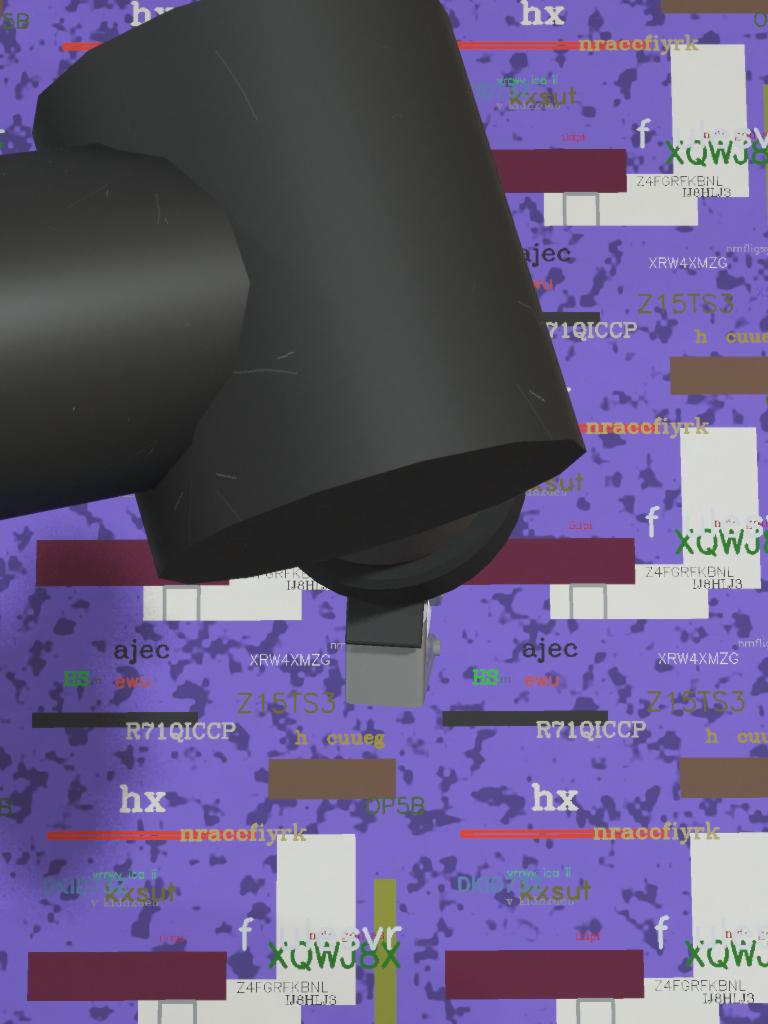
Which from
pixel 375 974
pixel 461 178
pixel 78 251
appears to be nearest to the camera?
pixel 78 251

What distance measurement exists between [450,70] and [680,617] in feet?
1.927

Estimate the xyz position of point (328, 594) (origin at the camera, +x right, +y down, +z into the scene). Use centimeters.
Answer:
(-2.2, 3.3, 94.6)

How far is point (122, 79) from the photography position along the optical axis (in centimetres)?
36.5

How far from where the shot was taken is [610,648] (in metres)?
0.942

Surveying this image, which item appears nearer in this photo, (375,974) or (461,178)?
(461,178)

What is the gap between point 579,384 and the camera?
960mm

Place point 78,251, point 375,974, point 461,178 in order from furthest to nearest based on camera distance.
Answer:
point 375,974 → point 461,178 → point 78,251

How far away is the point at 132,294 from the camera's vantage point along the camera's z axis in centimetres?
34.6

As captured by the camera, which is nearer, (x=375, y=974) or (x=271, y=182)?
(x=271, y=182)

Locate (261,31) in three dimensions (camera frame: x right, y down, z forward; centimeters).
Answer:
(-1.9, -7.4, 36.1)

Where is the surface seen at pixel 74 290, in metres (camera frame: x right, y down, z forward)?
(-0.045, -0.032, 0.342)

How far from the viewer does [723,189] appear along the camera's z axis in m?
0.974

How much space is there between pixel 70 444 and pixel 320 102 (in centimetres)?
6.5

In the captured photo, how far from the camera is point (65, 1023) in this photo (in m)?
0.918

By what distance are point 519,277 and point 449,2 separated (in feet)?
2.093

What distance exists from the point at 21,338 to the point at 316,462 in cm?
4.7

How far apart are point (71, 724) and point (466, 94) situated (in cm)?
59.0

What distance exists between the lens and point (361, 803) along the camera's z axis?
0.932m

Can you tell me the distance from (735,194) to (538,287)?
0.300ft

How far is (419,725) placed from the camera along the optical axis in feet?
3.075

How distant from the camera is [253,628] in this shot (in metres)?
0.943
